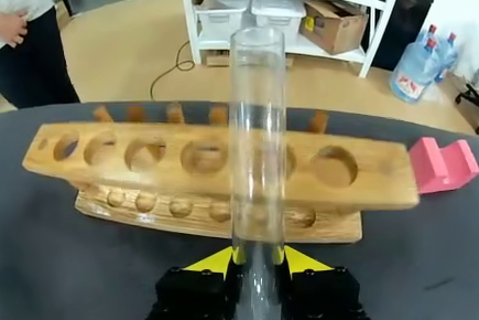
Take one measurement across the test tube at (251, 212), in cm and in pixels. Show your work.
Actual size ≈ 2.1 cm
Edges: (231, 212), (283, 212)
Apparent size = 283 - 231 = 52 px
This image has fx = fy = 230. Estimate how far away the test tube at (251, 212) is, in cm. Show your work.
Depth = focal length * actual size / apparent size = 230 * 2.1 / 52 = 9.3 cm
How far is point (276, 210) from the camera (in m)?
0.091
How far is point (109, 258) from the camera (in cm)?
14.7
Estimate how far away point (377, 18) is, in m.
1.188
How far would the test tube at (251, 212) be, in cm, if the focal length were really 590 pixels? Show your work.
Depth = focal length * actual size / apparent size = 590 * 2.1 / 52 = 23.8 cm
